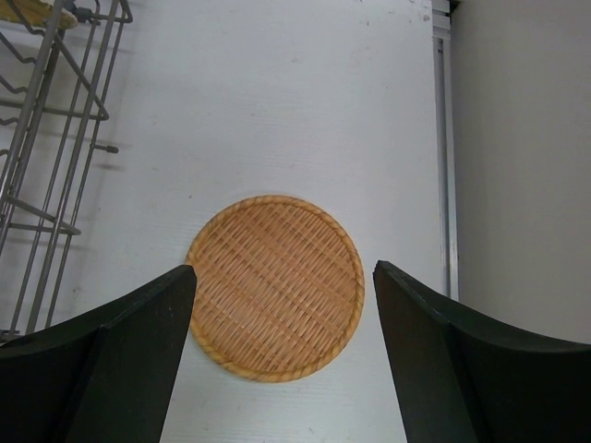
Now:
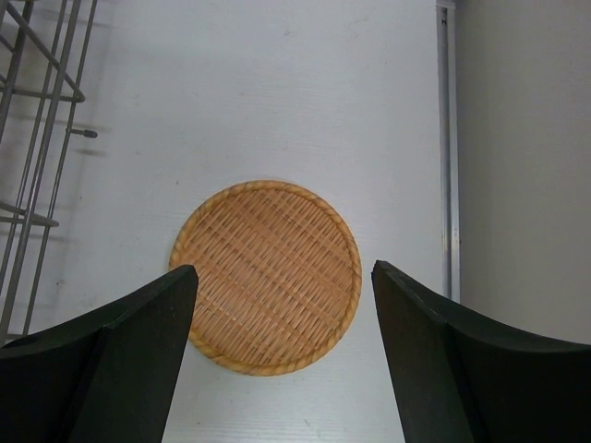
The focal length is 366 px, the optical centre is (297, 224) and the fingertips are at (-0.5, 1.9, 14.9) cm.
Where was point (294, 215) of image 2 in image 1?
[300, 228]
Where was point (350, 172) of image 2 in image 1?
[353, 188]
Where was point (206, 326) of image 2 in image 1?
[216, 333]
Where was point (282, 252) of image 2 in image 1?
[288, 263]
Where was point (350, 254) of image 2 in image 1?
[353, 266]
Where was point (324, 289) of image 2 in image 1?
[329, 300]
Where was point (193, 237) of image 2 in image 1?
[205, 248]
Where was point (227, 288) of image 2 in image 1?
[236, 297]
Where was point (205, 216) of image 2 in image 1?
[216, 228]
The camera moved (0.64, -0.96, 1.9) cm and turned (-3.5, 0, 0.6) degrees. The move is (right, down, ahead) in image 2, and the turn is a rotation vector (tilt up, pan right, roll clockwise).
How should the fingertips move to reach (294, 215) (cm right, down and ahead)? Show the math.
Match in image 1: (300, 228)
Lens distortion: small
With the camera's turn undone = (300, 228) rotated by (3.5, 0, -0.6) degrees = (300, 206)
Shift in y = 206 - 215 = -9 px, too small to triangulate
Estimated depth ≈ 35.5 cm
Right of the camera = (x - centre x) × depth / focal length = (294 - 297) × 35.5 / 366 = -0.3 cm
Down from the camera = (y - centre y) × depth / focal length = (215 - 224) × 35.5 / 366 = -0.9 cm
From the fingertips = (right, down, depth) - fingertips = (-0.3, -0.9, 35.5) - (-0.5, 1.9, 14.9) = (0.2, -2.8, 20.6) cm
Would the fingertips close on that exact spot? no
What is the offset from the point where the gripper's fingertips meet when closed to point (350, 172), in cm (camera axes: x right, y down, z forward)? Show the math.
Match in image 1: (353, 188)
Lens distortion: small
With the camera's turn undone = (353, 188) rotated by (3.5, 0, -0.6) degrees = (353, 165)
Shift in y = 165 - 172 = -7 px, too small to triangulate
Estimated depth ≈ 39.1 cm
Right of the camera = (x - centre x) × depth / focal length = (350 - 297) × 39.1 / 366 = 5.7 cm
Down from the camera = (y - centre y) × depth / focal length = (172 - 224) × 39.1 / 366 = -5.6 cm
From the fingertips = (right, down, depth) - fingertips = (5.7, -5.6, 39.1) - (-0.5, 1.9, 14.9) = (6.2, -7.5, 24.2) cm
Would the fingertips close on that exact spot? no
